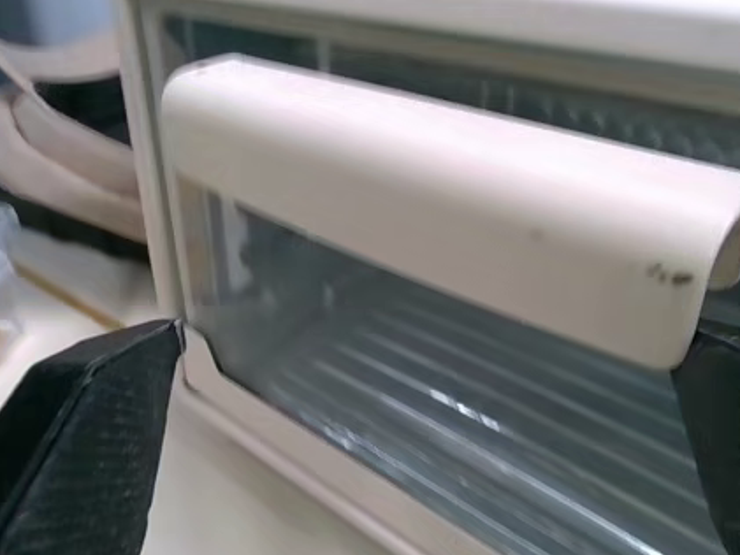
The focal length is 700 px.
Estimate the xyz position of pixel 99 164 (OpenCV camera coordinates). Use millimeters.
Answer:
(-139, -58, 362)

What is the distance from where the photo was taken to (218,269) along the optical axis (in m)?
0.251

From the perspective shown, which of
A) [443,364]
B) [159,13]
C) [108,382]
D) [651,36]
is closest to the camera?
[108,382]

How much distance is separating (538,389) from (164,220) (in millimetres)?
155

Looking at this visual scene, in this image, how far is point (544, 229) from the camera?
9.7 cm

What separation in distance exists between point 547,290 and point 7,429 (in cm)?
6.9

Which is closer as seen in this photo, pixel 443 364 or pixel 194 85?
pixel 194 85

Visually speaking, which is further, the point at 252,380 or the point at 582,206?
the point at 252,380

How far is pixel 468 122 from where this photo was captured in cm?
12.4

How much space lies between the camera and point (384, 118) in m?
0.129

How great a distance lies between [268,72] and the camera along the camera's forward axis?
6.16 inches

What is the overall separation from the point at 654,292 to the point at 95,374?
2.67 inches

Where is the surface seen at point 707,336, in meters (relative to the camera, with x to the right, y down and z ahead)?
(0.042, 0.007, 0.084)

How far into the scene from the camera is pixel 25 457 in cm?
6.3

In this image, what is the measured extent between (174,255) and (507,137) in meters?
0.157

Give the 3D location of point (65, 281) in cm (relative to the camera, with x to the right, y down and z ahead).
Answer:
(-18.8, 0.3, 43.3)

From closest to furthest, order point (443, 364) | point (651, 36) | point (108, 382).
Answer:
point (108, 382) < point (651, 36) < point (443, 364)

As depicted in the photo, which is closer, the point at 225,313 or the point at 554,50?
the point at 554,50

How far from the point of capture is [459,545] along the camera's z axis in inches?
7.66

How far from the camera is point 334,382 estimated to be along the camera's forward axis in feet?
0.932

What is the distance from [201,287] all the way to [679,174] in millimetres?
184

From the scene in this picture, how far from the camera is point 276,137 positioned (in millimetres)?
138
